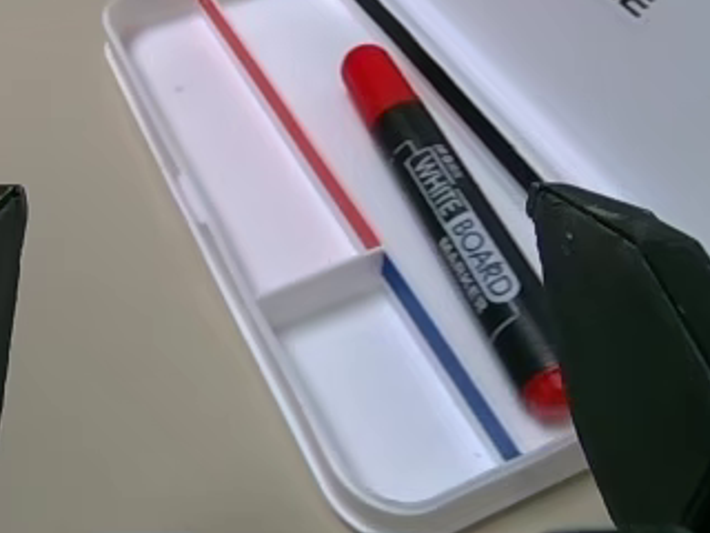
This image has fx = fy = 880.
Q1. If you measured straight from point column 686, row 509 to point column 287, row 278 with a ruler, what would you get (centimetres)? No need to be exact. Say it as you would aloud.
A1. Fourteen centimetres.

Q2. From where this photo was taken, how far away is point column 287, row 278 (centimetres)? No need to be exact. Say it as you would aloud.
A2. Twenty-two centimetres.

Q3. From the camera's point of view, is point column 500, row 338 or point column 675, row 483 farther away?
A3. Point column 500, row 338.

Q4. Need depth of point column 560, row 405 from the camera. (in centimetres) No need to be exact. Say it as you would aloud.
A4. Twenty centimetres.

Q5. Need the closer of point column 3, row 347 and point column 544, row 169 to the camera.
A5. Point column 3, row 347.

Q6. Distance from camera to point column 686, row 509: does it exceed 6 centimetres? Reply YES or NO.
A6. YES.

